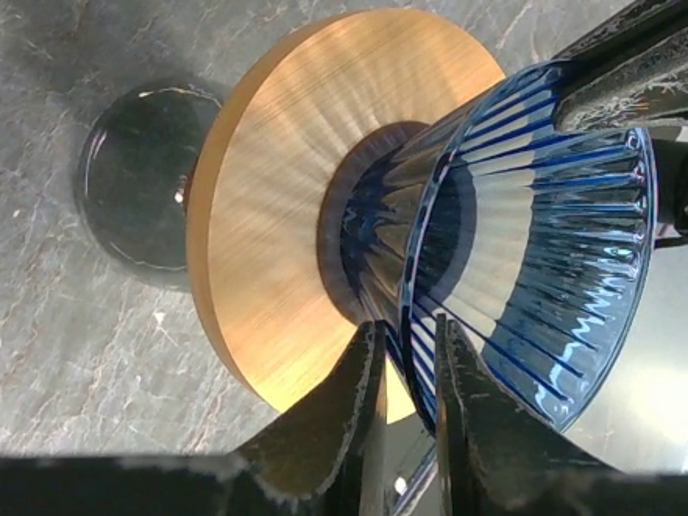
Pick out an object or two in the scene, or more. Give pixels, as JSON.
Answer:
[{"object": "wooden ring", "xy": [278, 184]}]

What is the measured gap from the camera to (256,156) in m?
0.16

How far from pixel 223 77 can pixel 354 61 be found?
0.489 ft

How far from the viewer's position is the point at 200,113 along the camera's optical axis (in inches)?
11.80

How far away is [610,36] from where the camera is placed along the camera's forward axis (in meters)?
0.14

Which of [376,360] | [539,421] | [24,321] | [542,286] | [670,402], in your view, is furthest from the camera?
[670,402]

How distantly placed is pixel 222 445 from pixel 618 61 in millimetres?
274

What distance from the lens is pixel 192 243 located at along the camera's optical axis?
160 millimetres

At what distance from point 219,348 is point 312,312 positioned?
0.03 m

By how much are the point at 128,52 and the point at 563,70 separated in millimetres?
192

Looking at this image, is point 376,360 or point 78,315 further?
point 78,315

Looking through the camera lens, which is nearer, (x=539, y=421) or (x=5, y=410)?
(x=539, y=421)

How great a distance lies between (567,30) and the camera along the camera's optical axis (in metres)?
0.45

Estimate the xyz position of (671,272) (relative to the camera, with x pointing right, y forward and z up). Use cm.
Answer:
(31.6, 62.0, -1.4)

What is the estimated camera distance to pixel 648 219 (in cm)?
17.7

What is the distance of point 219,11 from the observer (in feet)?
0.96

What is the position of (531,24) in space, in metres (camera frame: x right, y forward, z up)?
(0.121, 0.422, 0.151)

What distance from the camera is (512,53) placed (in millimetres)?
416
